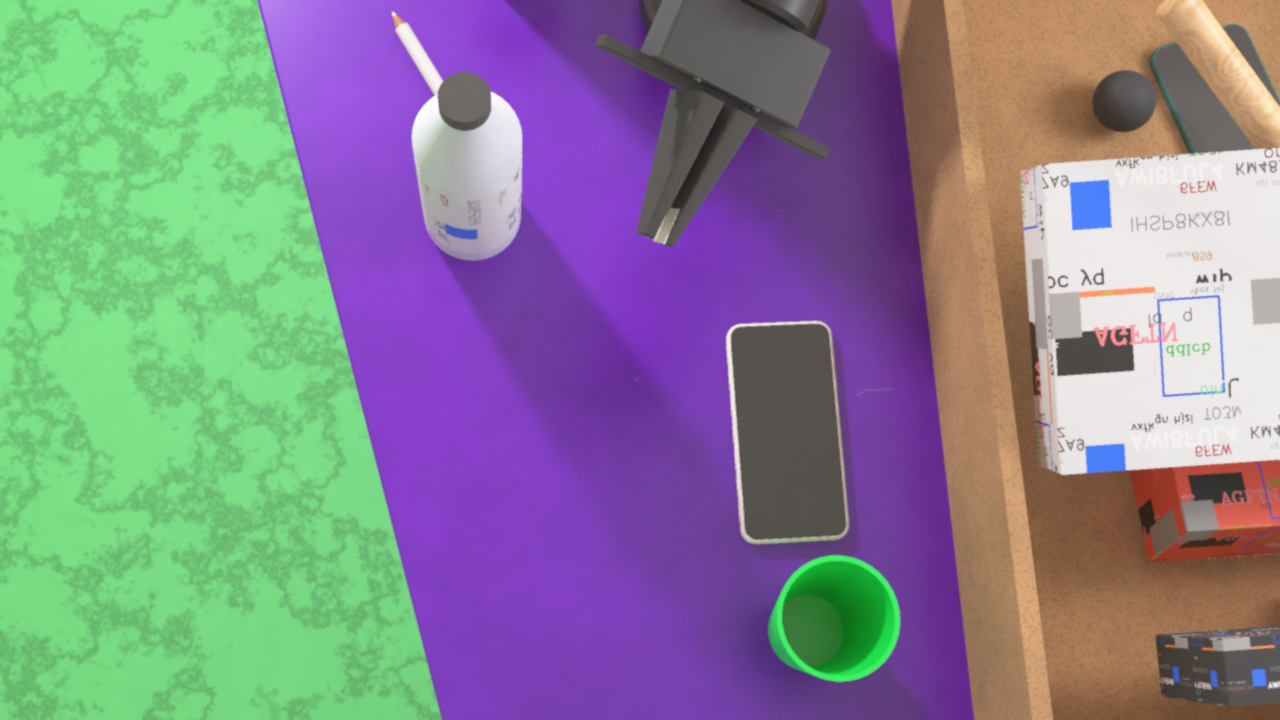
Between the bottle at (469, 168) and the ball at (1124, 101), the one that lies farther from the camera is the ball.
The depth of the cup at (835, 619) is 106 centimeters.
The phone at (786, 433) has a depth from the camera of 108 centimeters.
As the crow flies, the cup at (835, 619) to the bottle at (469, 168) is 37 centimeters.
The point at (727, 170) lies at roughly 113 centimeters from the camera.
The phone at (786, 433) lies at a distance from the ball at (1124, 101) of about 33 centimeters.
